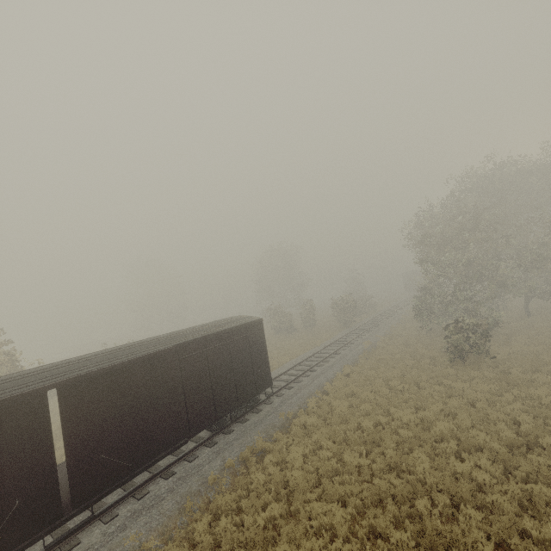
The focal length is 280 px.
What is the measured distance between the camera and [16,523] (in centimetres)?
663

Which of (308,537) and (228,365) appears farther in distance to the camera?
(228,365)

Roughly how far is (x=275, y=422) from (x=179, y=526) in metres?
5.85

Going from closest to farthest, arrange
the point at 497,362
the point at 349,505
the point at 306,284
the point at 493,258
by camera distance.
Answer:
the point at 349,505
the point at 497,362
the point at 493,258
the point at 306,284

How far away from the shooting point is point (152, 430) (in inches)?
375

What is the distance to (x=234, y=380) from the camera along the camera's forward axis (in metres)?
12.8

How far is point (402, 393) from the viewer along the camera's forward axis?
49.6 feet

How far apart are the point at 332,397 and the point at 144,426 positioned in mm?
9971

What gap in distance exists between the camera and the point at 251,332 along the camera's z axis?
46.6 ft

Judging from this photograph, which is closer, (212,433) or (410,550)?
(410,550)

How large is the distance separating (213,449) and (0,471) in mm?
6978

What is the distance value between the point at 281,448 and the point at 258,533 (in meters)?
4.18

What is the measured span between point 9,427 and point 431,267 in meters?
24.8

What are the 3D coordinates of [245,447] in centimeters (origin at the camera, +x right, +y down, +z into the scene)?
(-127, 734, 1177)

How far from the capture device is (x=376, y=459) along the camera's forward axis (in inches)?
396

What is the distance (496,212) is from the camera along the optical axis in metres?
22.2

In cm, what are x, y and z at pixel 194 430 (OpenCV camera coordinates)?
(-318, 604, 1077)

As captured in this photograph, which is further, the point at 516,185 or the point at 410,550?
the point at 516,185

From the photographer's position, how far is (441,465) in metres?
9.19

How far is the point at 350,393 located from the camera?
630 inches

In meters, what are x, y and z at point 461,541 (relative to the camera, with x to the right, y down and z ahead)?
(4.39, 6.28, 6.52)

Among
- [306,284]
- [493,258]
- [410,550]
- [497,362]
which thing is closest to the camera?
[410,550]

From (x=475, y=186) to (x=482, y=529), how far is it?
78.8ft
